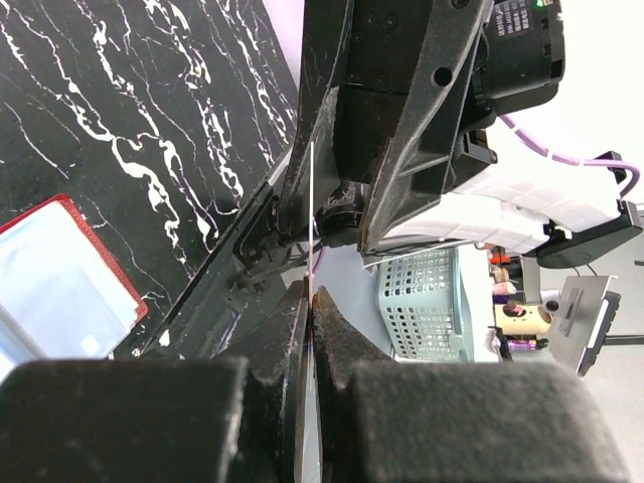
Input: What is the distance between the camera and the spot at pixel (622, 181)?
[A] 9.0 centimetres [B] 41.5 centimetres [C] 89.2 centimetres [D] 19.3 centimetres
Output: [B] 41.5 centimetres
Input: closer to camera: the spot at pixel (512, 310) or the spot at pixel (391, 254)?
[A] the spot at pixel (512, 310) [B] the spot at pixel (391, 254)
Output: [B] the spot at pixel (391, 254)
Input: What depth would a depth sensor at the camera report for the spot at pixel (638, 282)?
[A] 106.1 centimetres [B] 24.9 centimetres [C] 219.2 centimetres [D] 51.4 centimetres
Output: [C] 219.2 centimetres
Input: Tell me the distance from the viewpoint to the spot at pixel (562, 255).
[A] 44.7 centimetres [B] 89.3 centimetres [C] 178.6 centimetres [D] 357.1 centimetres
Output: [A] 44.7 centimetres
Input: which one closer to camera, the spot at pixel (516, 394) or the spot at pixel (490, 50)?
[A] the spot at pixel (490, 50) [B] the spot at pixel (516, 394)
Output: [B] the spot at pixel (516, 394)
